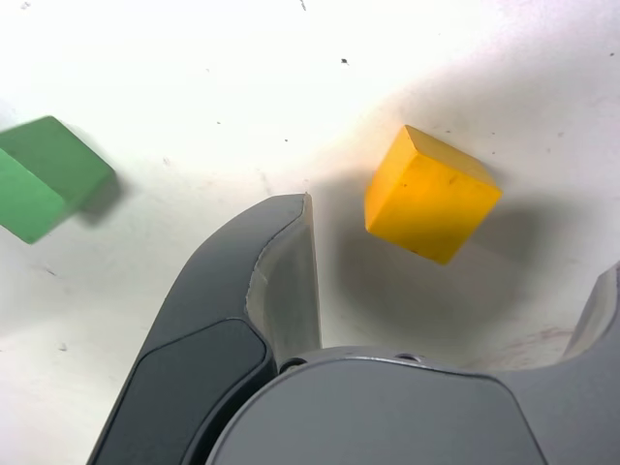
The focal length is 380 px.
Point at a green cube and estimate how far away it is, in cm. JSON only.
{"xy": [50, 173], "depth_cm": 17.4}
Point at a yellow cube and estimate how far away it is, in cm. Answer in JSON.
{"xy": [431, 193], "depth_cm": 15.1}
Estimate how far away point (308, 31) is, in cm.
16.3
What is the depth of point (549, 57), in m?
0.158
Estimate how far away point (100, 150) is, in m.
0.201
